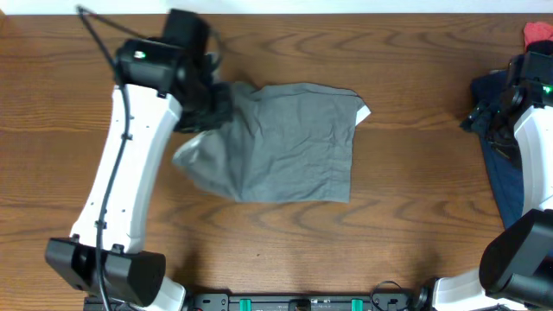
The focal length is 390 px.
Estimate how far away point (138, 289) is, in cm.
42.9
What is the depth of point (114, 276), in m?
0.399
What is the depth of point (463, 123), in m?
0.770
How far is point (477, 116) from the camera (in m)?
0.759
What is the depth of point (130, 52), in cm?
45.1
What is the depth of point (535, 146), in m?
0.508
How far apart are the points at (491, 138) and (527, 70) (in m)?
0.147
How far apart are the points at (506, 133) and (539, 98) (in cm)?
12.0
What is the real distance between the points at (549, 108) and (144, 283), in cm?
56.1
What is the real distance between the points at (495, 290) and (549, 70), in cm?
36.3
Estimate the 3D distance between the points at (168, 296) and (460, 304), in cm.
45.2
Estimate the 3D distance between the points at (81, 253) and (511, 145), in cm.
70.8
